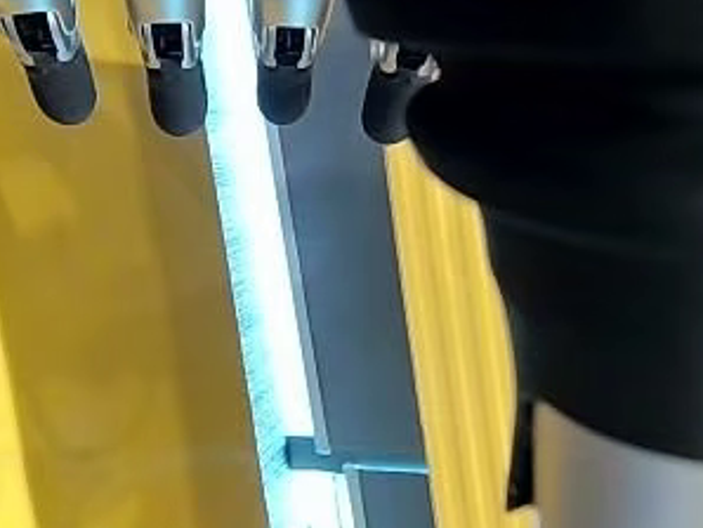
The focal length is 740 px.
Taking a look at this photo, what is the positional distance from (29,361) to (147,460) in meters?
0.17

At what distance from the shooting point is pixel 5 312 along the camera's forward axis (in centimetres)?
49.3

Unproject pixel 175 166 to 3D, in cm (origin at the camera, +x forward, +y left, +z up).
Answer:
(72.0, 17.6, 9.9)

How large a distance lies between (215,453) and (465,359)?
47.6 cm

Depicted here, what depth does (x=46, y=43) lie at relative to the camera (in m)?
0.14

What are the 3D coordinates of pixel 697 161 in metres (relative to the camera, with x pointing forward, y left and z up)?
(0.053, -0.022, 0.007)

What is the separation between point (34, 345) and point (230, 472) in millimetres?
305

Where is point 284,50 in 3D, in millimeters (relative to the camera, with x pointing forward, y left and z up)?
(168, 16, 49)

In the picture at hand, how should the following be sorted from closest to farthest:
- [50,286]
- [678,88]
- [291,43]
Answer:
[678,88] < [291,43] < [50,286]

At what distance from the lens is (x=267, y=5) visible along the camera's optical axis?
0.16 meters

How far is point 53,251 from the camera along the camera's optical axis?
0.54 metres

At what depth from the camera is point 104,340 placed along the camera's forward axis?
1.939ft

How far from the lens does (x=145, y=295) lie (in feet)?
2.13

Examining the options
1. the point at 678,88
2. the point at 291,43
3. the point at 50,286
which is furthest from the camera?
the point at 50,286

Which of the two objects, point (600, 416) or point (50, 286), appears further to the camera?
point (50, 286)

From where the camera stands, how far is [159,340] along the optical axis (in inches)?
26.03

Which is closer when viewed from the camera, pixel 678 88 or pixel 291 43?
pixel 678 88

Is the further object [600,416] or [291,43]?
[291,43]

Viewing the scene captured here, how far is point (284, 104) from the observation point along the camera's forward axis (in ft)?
0.61

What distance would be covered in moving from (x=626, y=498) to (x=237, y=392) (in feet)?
2.44

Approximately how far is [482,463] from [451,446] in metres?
0.01

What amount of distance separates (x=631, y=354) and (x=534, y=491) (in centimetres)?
2.0

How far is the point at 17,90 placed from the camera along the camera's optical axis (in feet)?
1.73
